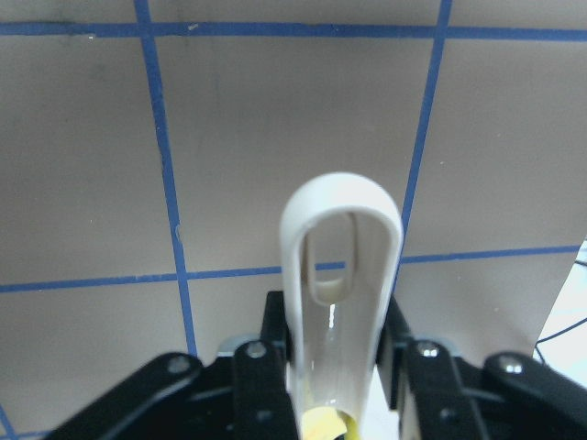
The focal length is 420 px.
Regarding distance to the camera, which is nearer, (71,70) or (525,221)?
(71,70)

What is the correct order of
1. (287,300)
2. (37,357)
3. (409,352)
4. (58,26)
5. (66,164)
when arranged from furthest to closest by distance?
(37,357)
(66,164)
(58,26)
(287,300)
(409,352)

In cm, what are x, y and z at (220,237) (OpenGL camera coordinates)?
(-7.5, -1.8, -41.3)

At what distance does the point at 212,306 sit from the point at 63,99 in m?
0.24

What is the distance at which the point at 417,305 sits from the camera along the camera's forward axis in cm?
50.7

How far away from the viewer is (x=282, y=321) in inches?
5.22

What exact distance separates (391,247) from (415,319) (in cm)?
43.1

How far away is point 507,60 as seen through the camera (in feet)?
1.22

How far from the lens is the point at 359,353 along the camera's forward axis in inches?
6.07

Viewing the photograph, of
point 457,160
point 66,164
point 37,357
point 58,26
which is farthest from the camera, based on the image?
point 37,357

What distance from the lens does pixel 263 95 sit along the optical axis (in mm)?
354

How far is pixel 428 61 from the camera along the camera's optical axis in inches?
14.32

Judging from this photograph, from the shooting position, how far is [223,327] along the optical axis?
1.557 ft

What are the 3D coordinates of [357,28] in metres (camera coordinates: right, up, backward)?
(0.048, 0.153, -0.342)

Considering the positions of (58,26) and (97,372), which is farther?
(97,372)

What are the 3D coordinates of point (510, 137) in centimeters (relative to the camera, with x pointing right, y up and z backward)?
(20.4, 7.8, -40.7)

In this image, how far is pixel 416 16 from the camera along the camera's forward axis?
13.66 inches

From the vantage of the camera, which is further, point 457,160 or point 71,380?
point 71,380

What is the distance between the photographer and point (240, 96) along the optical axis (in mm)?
352

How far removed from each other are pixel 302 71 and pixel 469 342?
41.9cm

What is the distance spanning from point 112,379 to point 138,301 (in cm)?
11.7

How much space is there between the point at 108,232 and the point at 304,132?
20.2 cm

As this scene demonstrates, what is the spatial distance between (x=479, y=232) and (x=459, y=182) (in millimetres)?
72
